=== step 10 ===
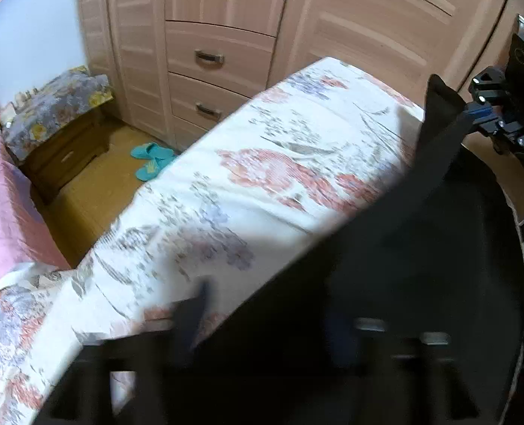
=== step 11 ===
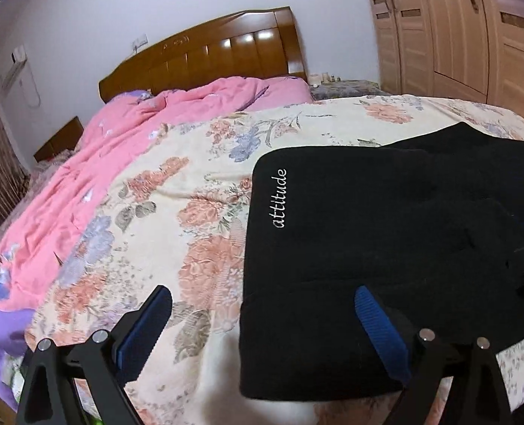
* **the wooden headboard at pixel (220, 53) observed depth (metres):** 1.372
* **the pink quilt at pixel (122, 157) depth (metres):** 0.680
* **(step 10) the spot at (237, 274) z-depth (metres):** 0.142
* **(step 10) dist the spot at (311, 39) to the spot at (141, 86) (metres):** 0.759
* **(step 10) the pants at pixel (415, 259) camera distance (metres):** 0.152
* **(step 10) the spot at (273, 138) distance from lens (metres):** 0.211
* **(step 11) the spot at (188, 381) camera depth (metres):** 0.132
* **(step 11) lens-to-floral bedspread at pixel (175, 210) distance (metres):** 0.293
